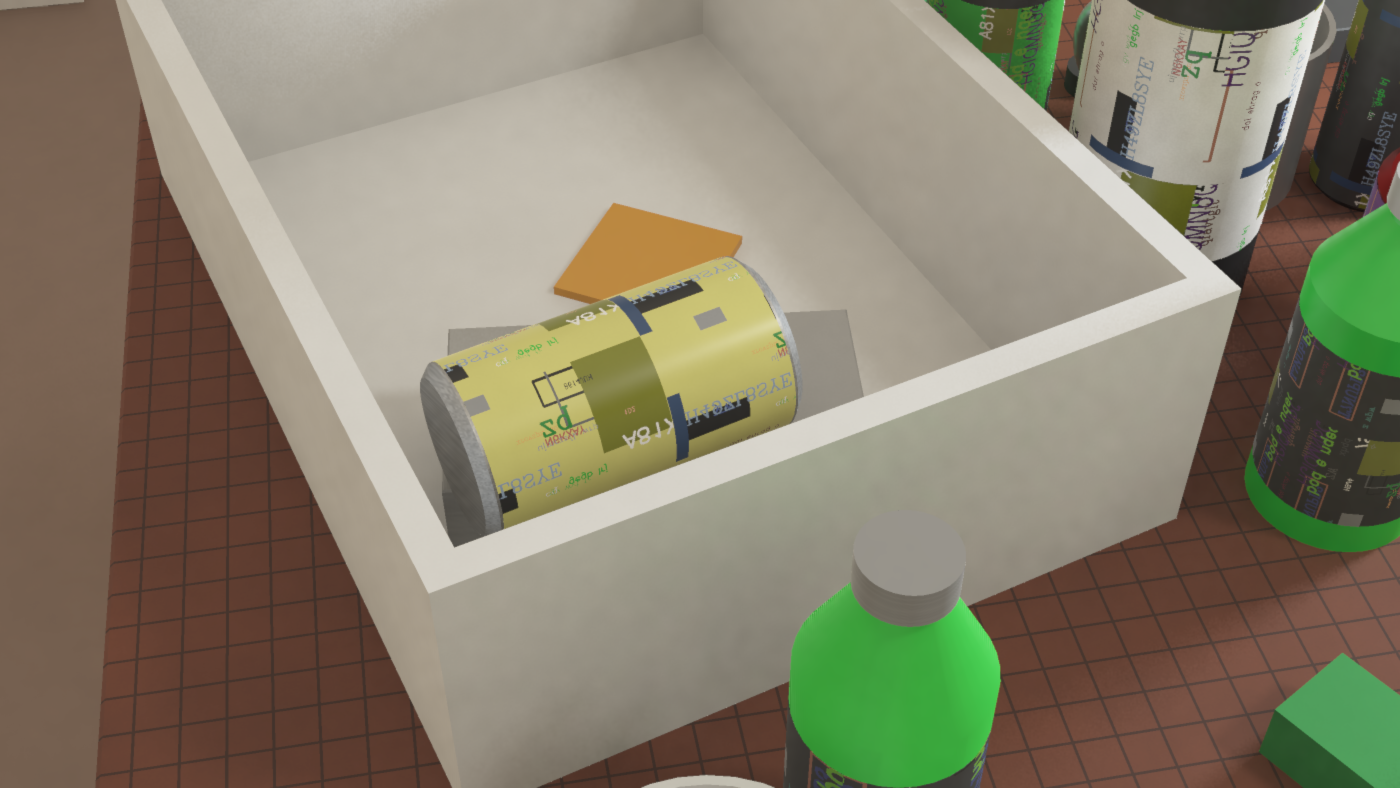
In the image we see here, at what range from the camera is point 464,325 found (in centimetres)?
77.7

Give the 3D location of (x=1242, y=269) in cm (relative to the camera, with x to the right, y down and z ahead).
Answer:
(23.6, -5.4, 77.2)

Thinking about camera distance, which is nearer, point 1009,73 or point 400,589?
point 400,589

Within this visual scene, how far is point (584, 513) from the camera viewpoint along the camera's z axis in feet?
1.780

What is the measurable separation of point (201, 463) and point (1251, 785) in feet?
1.384

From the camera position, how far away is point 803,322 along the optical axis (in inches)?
27.73

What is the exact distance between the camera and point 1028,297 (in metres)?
0.724

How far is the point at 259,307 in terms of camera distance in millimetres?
672

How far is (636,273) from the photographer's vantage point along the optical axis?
2.609 ft

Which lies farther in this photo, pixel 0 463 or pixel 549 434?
pixel 0 463

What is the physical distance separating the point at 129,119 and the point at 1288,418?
180.6 cm

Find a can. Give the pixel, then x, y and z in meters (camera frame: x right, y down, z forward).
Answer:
(611,393), at (-0.030, 0.000, 0.595)

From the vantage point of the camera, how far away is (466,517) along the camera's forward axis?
24.72 inches

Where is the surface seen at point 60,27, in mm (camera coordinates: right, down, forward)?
(-838, -480, 2327)

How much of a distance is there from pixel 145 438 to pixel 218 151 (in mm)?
133

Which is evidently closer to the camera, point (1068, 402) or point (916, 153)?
point (1068, 402)

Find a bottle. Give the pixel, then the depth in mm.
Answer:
[893, 669], 480 mm

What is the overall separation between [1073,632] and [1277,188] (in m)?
0.285

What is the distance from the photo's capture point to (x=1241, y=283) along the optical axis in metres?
0.782
